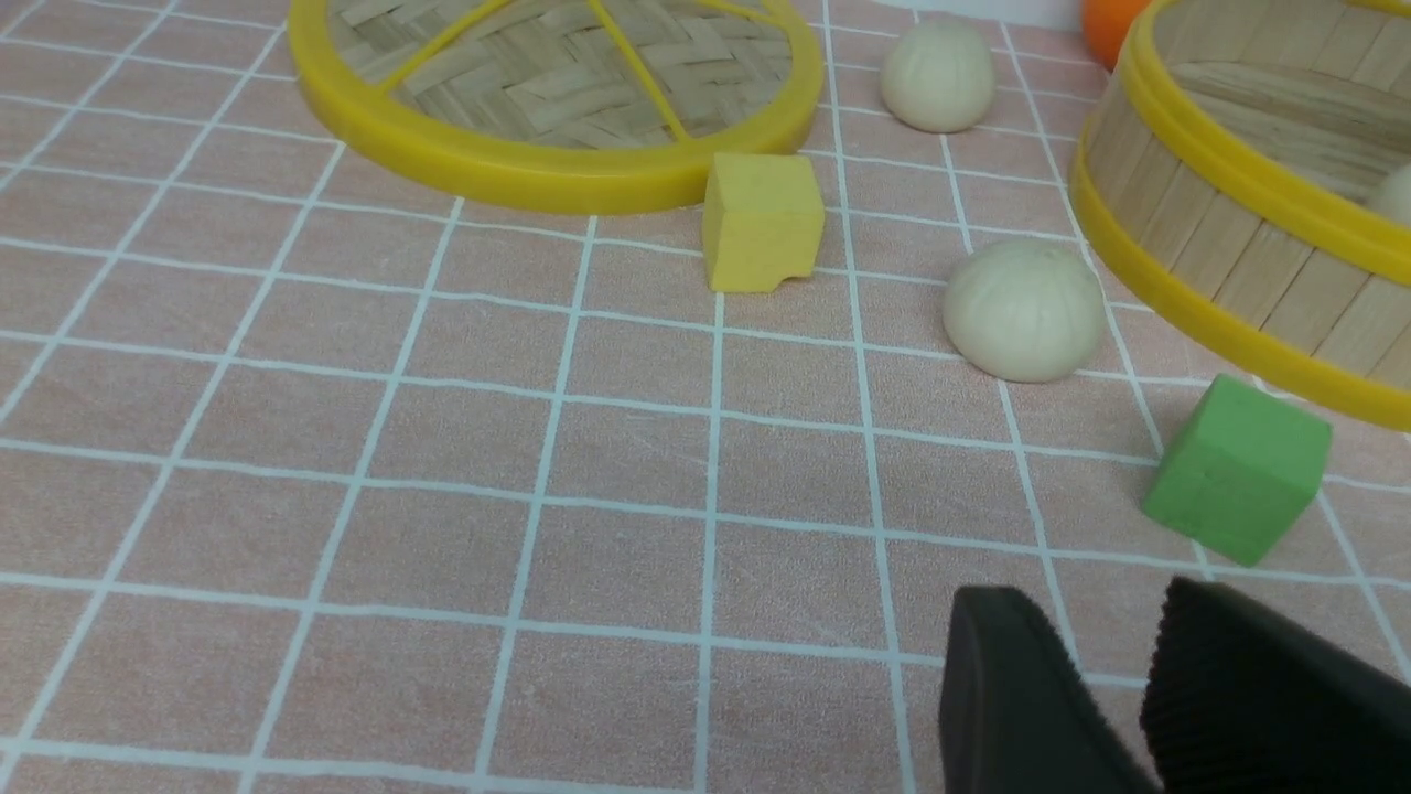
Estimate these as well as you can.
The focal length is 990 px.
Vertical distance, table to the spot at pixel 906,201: 0.0 inches
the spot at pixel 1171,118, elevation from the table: 2.4 inches
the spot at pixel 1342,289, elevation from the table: 1.7 inches
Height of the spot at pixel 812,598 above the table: 0.0 inches
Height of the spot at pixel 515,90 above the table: 0.9 inches
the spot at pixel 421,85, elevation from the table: 0.8 inches
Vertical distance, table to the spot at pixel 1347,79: 1.4 inches
